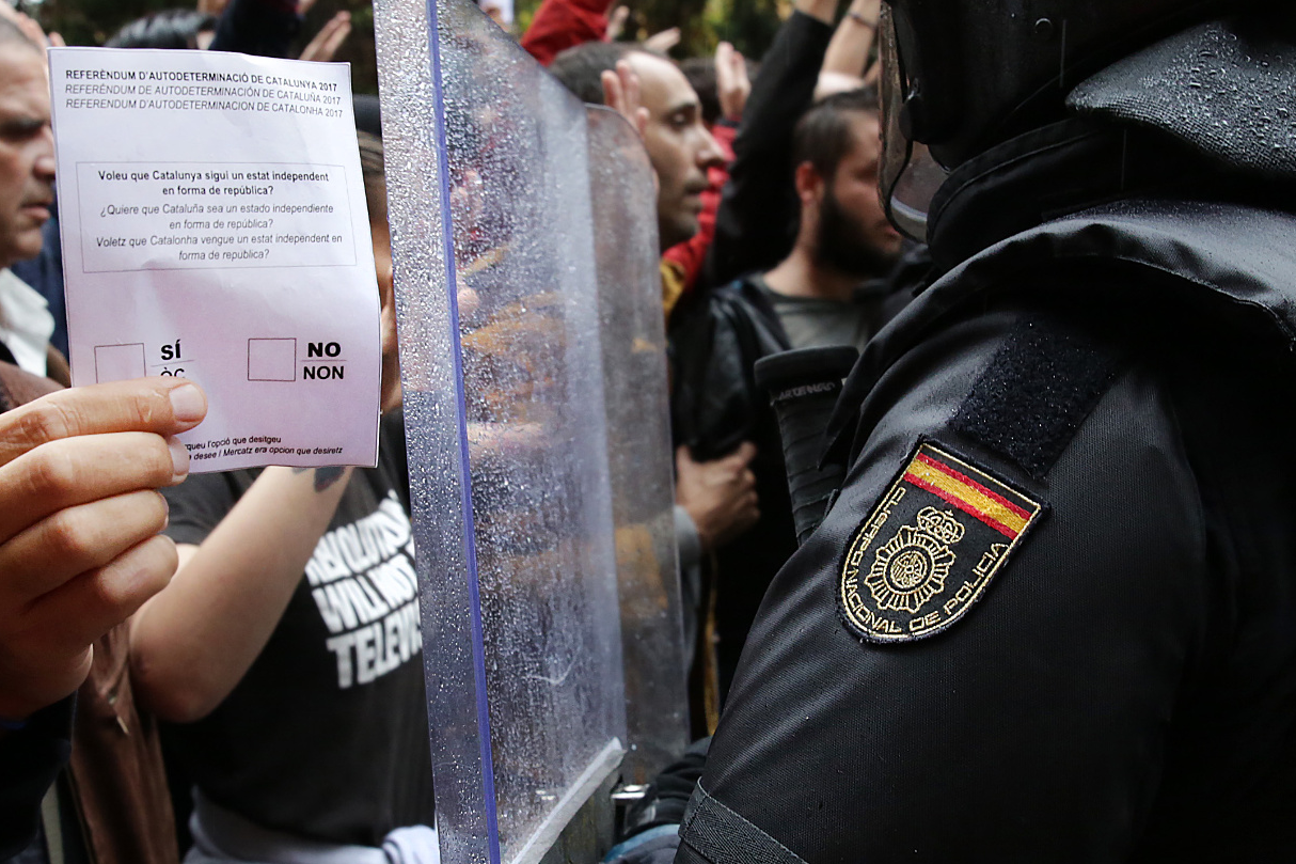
the white ballot paper real width:
0.17 metres
distance between the white ballot paper located at (223, 244) and the black t-shirt with white print located at (321, 680):
0.65 metres
depth reading for the white ballot paper:
1.02 metres
